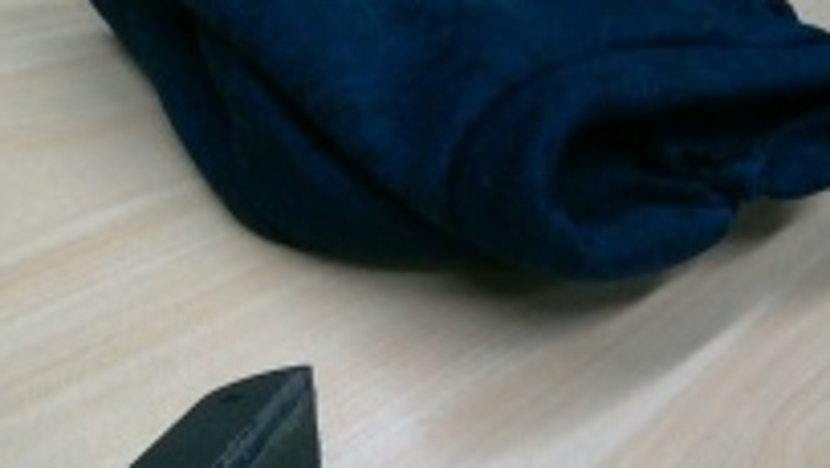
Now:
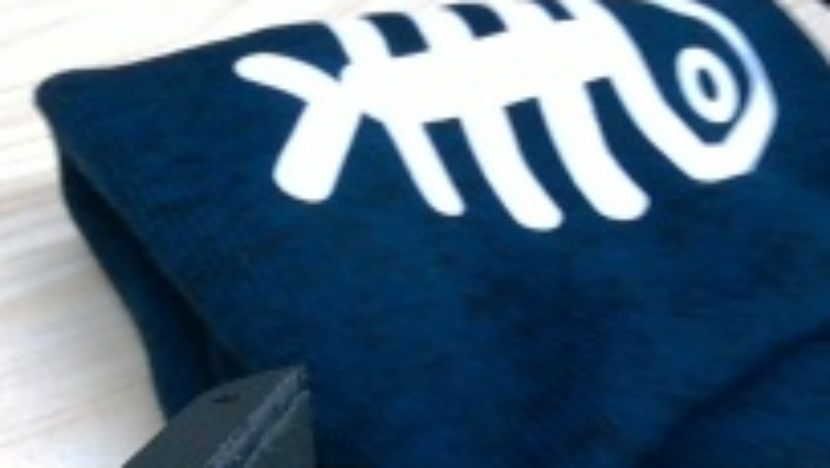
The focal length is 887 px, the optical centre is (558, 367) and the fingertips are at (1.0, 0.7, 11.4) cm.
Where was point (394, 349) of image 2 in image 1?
[333, 23]
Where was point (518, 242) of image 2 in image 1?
out of view
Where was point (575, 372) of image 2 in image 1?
[463, 42]
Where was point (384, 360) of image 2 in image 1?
[326, 27]
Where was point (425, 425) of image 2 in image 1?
[356, 66]
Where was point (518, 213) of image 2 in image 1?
out of view
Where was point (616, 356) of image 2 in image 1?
[494, 33]
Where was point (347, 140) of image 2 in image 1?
out of view
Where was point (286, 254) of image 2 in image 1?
out of view
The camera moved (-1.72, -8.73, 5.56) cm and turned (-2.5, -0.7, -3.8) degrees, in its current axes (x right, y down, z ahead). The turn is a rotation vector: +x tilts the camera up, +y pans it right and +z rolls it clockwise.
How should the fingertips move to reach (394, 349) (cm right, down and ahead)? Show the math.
Match in image 1: (333, 23)
Lens distortion: small
Corrected for the turn = (333, 23) rotated by (2.5, 0.7, 3.8) degrees = (365, -35)
Parallax in y = -35 − 349 = -384 px
Pixels from centre = -35 − 367 = -402 px
Depth = (focal length × move down − pixels from centre × move ahead) / parallax = (887 × (-8.73) − (-402) × 5.56) / (-384) = (-7743.51 − (-2235.12)) / (-384) = -5508.39 / (-384) = 14.3 cm
Right of the camera = (x − centre x) × depth / focal length = (394 − 558) × 14.3 / 887 = -2.6 cm
Down from the camera = (y − centre y) × depth / focal length = (349 − 367) × 14.3 / 887 = -0.3 cm
From the fingertips = (right, down, depth) − fingertips = (-2.6, -0.3, 14.3) − (1.0, 0.7, 11.4) = (-3.6, -1.0, 2.9) cm
Between the fingers? no
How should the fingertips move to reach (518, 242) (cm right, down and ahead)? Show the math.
Match in image 1: out of view, so can't triangulate
Depth by eye ≈ 17.4 cm
Right of the camera = (x − centre x) × depth / focal length = (518 − 558) × 17.4 / 887 = -0.8 cm
Down from the camera = (y − centre y) × depth / focal length = (242 − 367) × 17.4 / 887 = -2.5 cm
From the fingertips = (right, down, depth) − fingertips = (-0.8, -2.5, 17.4) − (1.0, 0.7, 11.4) = (-1.8, -3.2, 6.0) cm
Between the fingers? no
